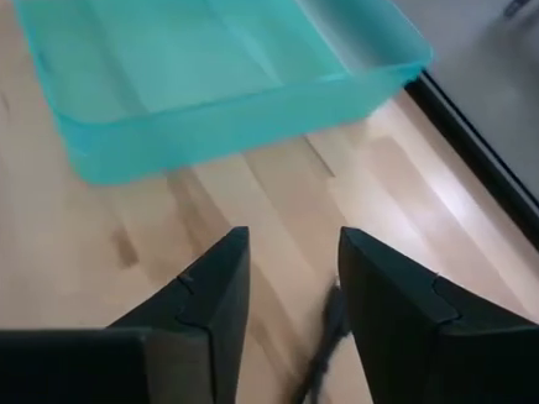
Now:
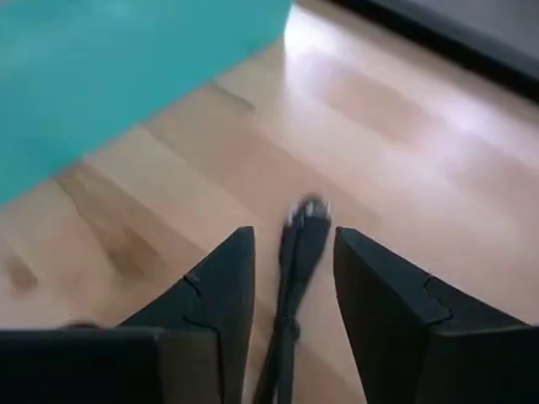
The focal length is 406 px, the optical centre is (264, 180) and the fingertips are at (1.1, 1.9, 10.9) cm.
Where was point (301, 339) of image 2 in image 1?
[328, 376]
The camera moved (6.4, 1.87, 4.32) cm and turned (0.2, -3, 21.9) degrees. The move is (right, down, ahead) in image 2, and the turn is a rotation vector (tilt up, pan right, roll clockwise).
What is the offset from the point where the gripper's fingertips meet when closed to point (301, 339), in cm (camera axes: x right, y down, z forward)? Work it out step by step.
In image 1: (328, 376)
Lens distortion: small
With the camera's turn undone = (328, 376) rotated by (-0.2, 3, -21.9) degrees = (420, 338)
Parallax in x = 420 - 301 = 119 px
Pixels from centre = 420 - 264 = 156 px
Depth = (focal length × move right - pixels from centre × move ahead) / parallax = (406 × 6.4 - 156 × 4.32) / 119 = (2598.4 - 673.92) / 119 = 1924.48 / 119 = 16.2 cm
Right of the camera = (x - centre x) × depth / focal length = (301 - 264) × 16.2 / 406 = 1.5 cm
Down from the camera = (y - centre y) × depth / focal length = (339 - 180) × 16.2 / 406 = 6.3 cm
From the fingertips = (right, down, depth) - fingertips = (1.5, 6.3, 16.2) - (1.1, 1.9, 10.9) = (0.4, 4.4, 5.3) cm
Between the fingers? no
